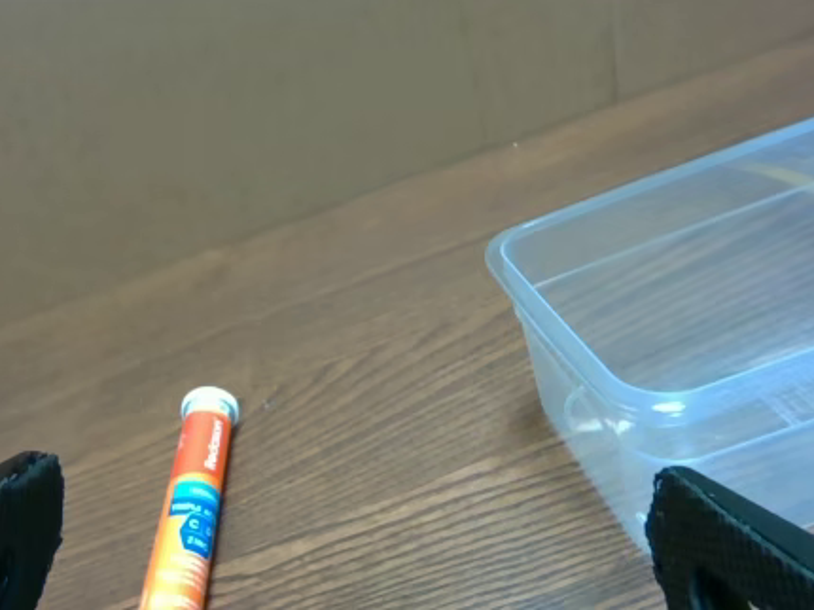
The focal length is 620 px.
The gripper must shift which way to line up with the container at pixel (744, 351), left or right? Tell me briefly.
=> Relative to the end effector, the container at pixel (744, 351) falls on the right.
How far should I advance the hand so its fingertips are level with the container at pixel (744, 351)? A rough figure will do. Tell me briefly.
=> The approach depth from the fingertips to the container at pixel (744, 351) is about 19 cm.
